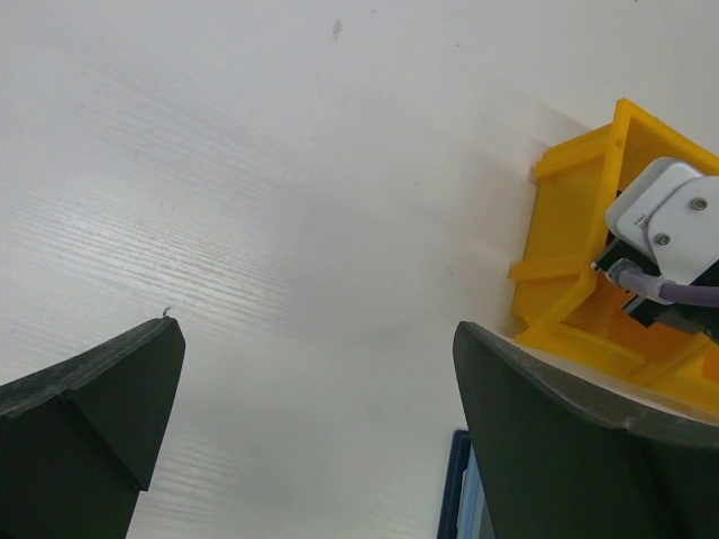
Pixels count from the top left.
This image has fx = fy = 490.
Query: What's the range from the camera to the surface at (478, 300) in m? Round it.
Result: 0.37 m
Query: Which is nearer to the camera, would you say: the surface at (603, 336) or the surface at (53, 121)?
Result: the surface at (53, 121)
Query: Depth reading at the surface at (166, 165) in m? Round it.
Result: 0.29 m
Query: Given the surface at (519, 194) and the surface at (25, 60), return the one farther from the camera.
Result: the surface at (519, 194)
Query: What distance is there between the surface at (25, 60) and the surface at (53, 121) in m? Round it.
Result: 0.04 m
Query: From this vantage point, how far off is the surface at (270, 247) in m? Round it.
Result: 0.31 m
